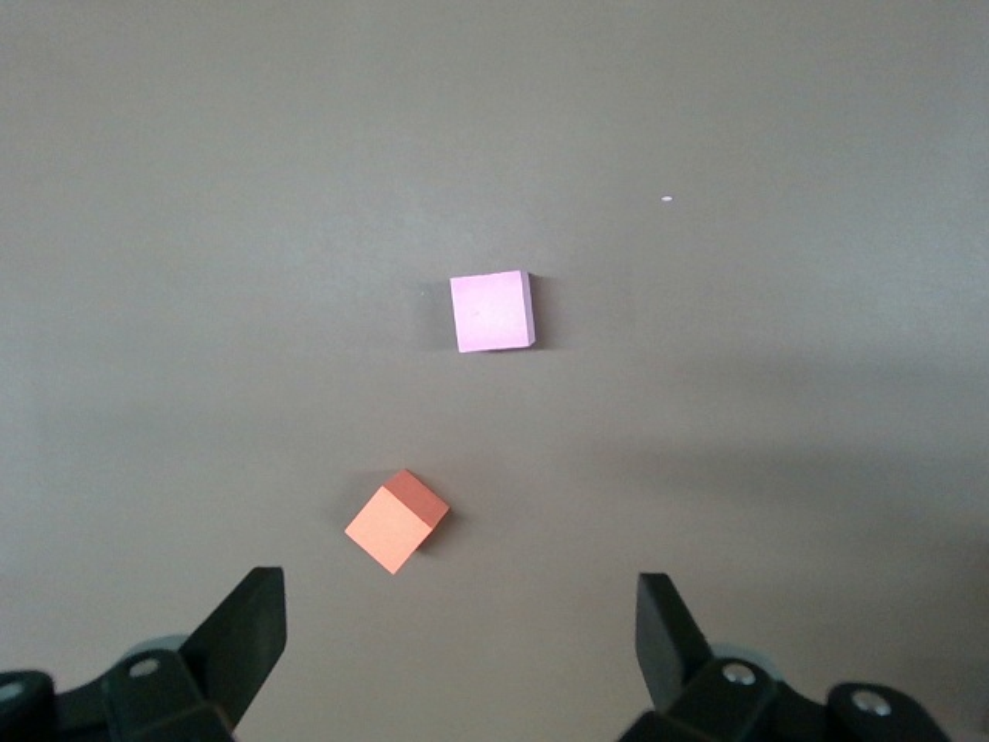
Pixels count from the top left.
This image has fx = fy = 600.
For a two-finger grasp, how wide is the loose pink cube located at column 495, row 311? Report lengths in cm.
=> 6.6 centimetres
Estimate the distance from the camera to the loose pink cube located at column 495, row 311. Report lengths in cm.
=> 49.9 centimetres
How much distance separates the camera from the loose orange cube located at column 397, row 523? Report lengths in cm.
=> 53.2 centimetres
